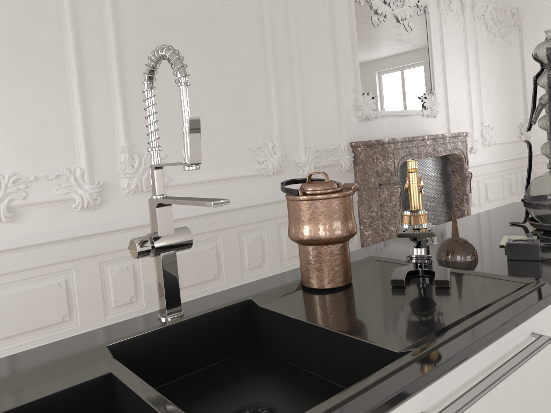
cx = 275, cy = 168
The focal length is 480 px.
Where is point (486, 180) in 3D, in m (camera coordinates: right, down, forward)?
(2.97, 0.18, 6.71)

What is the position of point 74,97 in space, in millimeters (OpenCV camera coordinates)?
(-1356, -482, 3208)

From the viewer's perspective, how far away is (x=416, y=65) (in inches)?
225

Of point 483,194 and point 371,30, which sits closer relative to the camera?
point 371,30

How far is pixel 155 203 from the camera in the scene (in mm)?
1020

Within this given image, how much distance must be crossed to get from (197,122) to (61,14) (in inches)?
109

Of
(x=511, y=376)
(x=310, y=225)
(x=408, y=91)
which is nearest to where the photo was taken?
(x=511, y=376)

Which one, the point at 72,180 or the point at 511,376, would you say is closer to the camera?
the point at 511,376

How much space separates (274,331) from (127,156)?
8.56ft

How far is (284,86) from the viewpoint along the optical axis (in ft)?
14.4

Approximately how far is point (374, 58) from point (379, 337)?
15.5 feet

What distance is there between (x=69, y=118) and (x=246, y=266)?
1.85m

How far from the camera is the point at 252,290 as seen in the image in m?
1.19

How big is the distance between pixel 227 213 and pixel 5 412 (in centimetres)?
323

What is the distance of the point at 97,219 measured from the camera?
3293mm

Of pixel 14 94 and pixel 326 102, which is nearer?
pixel 14 94

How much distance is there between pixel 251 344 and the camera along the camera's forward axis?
1116 millimetres

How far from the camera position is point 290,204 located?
1168mm

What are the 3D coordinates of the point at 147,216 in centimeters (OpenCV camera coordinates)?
(-95, 36, 352)

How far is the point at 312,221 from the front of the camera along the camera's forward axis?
1126 mm

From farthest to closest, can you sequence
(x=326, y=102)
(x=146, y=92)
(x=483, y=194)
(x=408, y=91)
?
(x=483, y=194), (x=408, y=91), (x=326, y=102), (x=146, y=92)

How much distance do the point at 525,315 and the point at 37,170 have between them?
2959 mm

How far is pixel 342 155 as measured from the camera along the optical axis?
4814 millimetres
